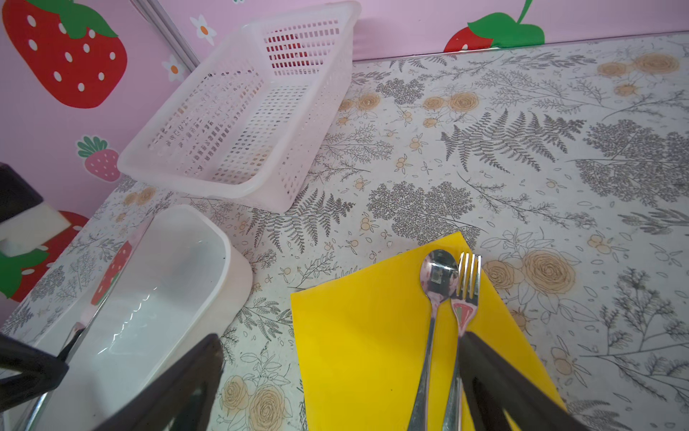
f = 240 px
**Question:** How far back from the lens is the napkin seen at (x=365, y=336), in meters? Use a full sentence.
**Answer:** The photo places the napkin seen at (x=365, y=336) at a depth of 0.234 metres.

**Question:** farther from camera: the spoon seen at (x=436, y=276) or the spot at (x=318, y=265)? Use a full sentence.
**Answer:** Checking the spoon seen at (x=436, y=276) against the spot at (x=318, y=265), the farther from the camera turns out to be the spot at (x=318, y=265).

**Question:** Quick sanity check: the spot at (x=77, y=101) more than 0.2 metres out from the camera? Answer yes or no.
**Answer:** Yes

**Question:** Depth difference? the spot at (x=84, y=35) vs. the spot at (x=598, y=65). Answer in meters. Use a full sentence.
**Answer:** The spot at (x=84, y=35) sits deeper in the scene than the spot at (x=598, y=65), by 0.163 metres.

**Question:** What depth does the camera see the spot at (x=411, y=118) at, in meters? Use a full sentence.
**Answer:** The camera is separated from the spot at (x=411, y=118) by 0.364 metres.

**Question:** Say the depth of the spot at (x=404, y=409). Answer in meters. Use a full sentence.
**Answer:** Looking through the camera, the spot at (x=404, y=409) is about 0.199 metres away.

